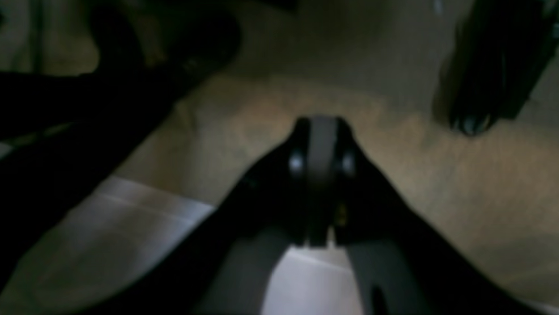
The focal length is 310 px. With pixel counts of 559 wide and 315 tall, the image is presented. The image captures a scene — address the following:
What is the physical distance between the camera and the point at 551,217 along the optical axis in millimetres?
615

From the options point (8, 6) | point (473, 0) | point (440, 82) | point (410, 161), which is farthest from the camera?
point (8, 6)

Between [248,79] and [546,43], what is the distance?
1.903 ft

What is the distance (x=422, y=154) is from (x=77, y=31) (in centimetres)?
91.4

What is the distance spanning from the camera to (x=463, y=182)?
65.6 cm

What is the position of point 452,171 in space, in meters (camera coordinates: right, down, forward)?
(0.388, 0.031, 0.652)

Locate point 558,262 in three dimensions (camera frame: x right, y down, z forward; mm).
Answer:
(672, 254, 666)

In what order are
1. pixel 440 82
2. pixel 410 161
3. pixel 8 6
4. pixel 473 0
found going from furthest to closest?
pixel 8 6 → pixel 410 161 → pixel 440 82 → pixel 473 0

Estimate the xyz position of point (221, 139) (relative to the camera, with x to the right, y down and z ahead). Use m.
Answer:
(-0.158, -0.050, 0.880)

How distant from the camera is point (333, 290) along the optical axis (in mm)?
777

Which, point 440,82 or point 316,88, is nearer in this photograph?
point 440,82

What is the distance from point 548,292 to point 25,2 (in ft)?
4.879

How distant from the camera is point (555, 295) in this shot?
0.717 m

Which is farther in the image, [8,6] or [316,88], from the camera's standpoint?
[8,6]

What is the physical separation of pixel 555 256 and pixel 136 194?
1179mm

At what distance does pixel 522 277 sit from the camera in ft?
2.378

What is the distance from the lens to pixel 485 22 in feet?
1.617

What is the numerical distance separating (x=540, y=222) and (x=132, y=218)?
1.092 m

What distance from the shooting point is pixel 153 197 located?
104.2cm

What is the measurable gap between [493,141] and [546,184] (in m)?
0.154

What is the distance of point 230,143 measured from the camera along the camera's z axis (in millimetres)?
875

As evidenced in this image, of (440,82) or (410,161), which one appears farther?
(410,161)

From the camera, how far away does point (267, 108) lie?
0.768m
